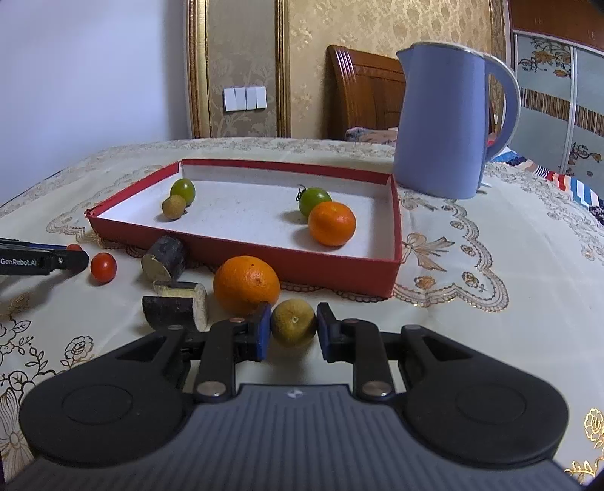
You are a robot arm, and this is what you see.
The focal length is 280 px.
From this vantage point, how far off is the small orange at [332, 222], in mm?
238
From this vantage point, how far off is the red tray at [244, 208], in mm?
324
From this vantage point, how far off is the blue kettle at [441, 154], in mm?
346
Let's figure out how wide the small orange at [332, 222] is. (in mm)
43
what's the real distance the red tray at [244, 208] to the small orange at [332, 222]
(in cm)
12.6
